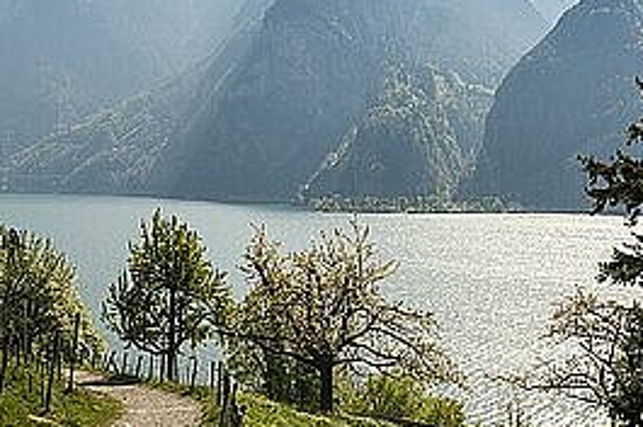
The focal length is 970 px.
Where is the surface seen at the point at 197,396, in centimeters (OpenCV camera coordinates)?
(-690, 1035, 5680)

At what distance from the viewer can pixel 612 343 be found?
56.5 metres

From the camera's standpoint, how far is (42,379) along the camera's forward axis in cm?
4876

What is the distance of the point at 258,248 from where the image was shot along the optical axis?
72.7m

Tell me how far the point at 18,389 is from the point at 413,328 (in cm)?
3383

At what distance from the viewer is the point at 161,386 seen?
6351 centimetres

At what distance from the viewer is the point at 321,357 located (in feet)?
217

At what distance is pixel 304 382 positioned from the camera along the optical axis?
8088cm

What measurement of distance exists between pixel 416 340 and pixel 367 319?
12.5 feet

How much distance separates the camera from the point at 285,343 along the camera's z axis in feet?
226

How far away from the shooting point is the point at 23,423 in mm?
36751

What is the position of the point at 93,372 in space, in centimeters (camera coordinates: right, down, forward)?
(-1766, 1234, 7889)

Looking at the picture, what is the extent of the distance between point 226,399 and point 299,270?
26.1 metres

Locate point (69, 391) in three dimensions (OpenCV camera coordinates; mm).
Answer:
(-12283, 8704, 49749)

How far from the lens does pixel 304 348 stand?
67.5 meters
